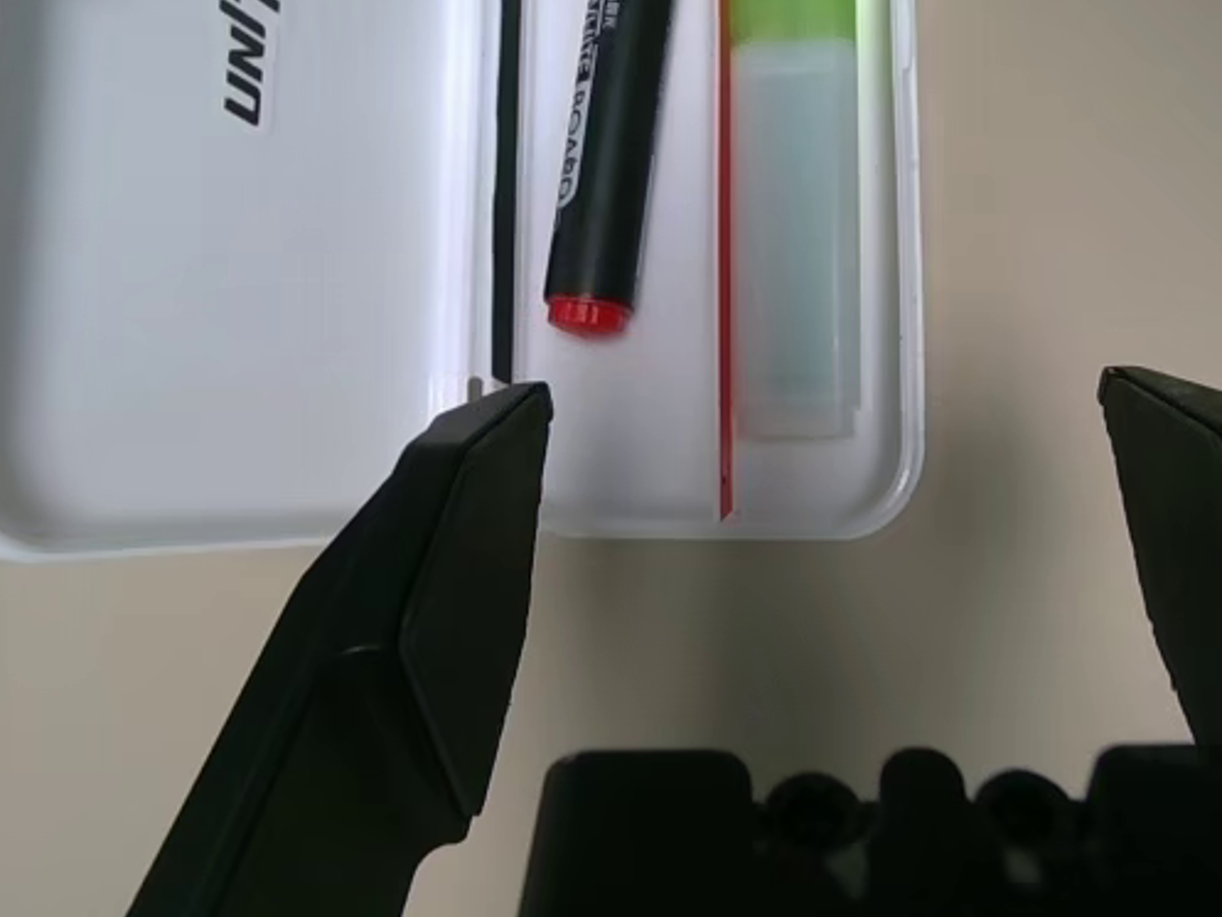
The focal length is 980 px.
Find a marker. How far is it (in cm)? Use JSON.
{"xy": [591, 283], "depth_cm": 18.4}
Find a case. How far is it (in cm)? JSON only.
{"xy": [274, 13], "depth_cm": 16.4}
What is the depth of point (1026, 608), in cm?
17.9
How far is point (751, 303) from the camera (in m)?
0.19
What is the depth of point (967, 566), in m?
0.18
